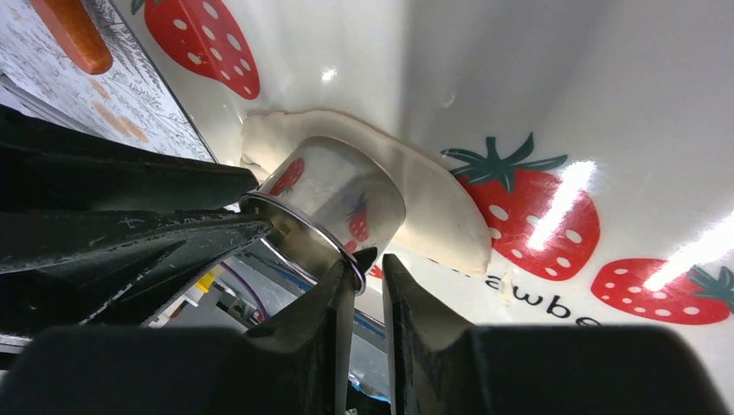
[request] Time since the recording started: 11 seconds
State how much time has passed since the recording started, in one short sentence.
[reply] 11 seconds have passed since the recording started.
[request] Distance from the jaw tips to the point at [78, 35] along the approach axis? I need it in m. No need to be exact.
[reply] around 0.10 m
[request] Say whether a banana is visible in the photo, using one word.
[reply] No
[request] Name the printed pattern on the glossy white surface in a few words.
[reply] Red strawberries with green leaves
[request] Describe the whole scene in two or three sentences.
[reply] Dark gripper fingers hold a shiny metal ring-shaped cutter against a flat piece of pale dough. The dough lies on a glossy white surface printed with red strawberries and some lettering. Part of an orange object shows in the upper left corner, and there is some clutter at the lower left.
